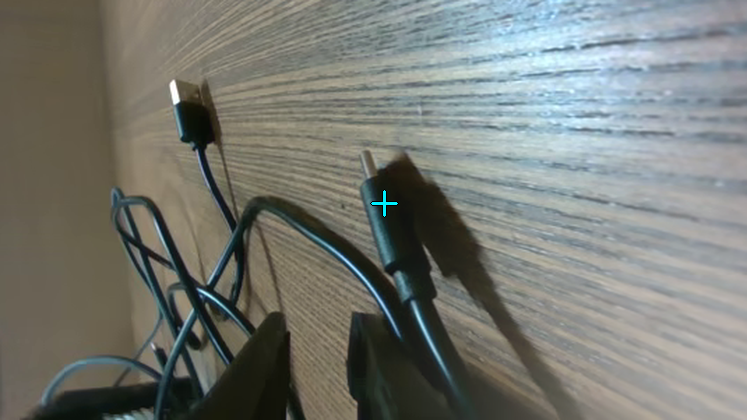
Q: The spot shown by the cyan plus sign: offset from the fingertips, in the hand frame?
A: right by 1.0 centimetres, up by 3.3 centimetres, back by 0.2 centimetres
